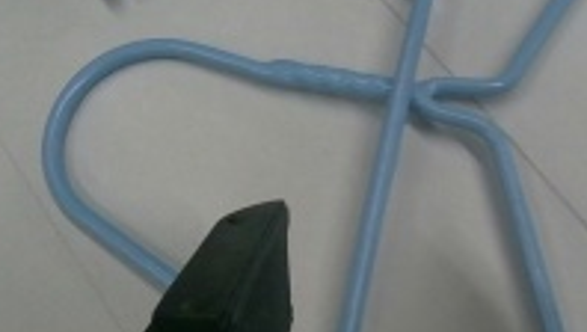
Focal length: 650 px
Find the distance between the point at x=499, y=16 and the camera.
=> 15.4 cm
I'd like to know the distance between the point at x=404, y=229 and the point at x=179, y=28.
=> 7.3 cm
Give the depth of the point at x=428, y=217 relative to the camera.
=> 13.7 cm
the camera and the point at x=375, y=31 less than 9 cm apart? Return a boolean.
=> false
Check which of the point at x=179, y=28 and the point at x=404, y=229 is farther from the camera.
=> the point at x=179, y=28
